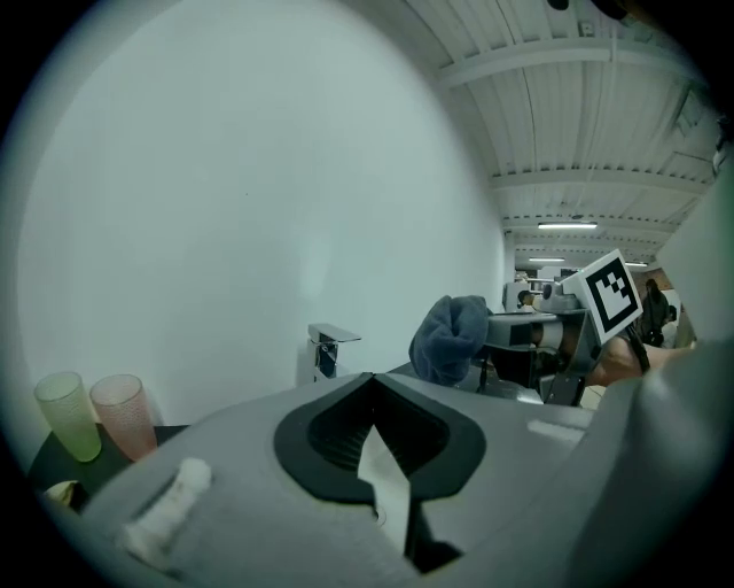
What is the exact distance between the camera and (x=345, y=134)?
1.088 ft

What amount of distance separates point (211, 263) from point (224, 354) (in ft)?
0.45

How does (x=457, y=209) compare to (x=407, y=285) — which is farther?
(x=457, y=209)

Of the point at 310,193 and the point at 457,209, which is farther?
the point at 457,209

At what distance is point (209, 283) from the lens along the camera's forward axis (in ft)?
0.64

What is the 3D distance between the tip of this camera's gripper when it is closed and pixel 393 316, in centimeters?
39.9

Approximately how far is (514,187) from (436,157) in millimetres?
2178

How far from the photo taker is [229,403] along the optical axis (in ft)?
0.69

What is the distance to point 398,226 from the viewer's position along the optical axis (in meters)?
0.50

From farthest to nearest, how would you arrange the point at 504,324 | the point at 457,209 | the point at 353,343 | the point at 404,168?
the point at 457,209 → the point at 404,168 → the point at 353,343 → the point at 504,324

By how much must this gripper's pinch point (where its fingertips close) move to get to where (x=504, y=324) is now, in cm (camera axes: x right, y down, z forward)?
(11.9, -2.2, 2.6)

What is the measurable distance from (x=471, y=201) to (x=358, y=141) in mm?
1184

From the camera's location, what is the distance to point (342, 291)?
36.6 cm

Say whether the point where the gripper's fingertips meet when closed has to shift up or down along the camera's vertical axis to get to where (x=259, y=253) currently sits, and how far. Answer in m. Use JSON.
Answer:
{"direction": "up", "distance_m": 0.113}

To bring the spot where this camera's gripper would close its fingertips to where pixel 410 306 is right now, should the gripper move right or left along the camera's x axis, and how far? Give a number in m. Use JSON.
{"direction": "right", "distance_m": 0.130}

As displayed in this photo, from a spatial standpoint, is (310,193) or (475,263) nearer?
(310,193)

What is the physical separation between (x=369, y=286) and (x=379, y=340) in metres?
0.15

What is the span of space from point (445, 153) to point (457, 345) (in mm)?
1111

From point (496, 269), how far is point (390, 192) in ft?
7.86

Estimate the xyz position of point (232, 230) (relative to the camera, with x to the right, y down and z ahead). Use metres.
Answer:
(-0.201, -0.090, 0.210)

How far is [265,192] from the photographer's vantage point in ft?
0.78

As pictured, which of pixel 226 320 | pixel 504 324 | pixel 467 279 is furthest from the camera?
pixel 467 279

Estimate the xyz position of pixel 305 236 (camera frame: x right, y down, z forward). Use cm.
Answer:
(-11.4, -10.1, 29.8)

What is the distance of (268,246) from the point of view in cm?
25.3

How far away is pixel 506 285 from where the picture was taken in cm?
311.8

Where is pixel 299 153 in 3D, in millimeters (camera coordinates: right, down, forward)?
(-130, -262, 266)

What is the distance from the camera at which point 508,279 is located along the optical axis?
131.30 inches
